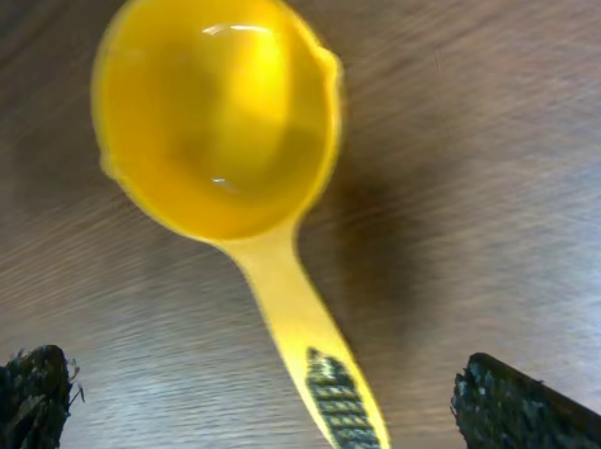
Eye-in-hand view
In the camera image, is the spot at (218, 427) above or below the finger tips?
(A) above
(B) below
(B)
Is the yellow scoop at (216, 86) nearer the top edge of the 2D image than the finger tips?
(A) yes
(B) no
(A)
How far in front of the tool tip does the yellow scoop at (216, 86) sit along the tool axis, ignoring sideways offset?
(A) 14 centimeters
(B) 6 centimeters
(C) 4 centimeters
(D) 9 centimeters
(B)
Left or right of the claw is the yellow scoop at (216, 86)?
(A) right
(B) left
(B)
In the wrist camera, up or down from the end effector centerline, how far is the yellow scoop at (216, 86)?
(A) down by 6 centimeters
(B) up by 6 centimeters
(B)
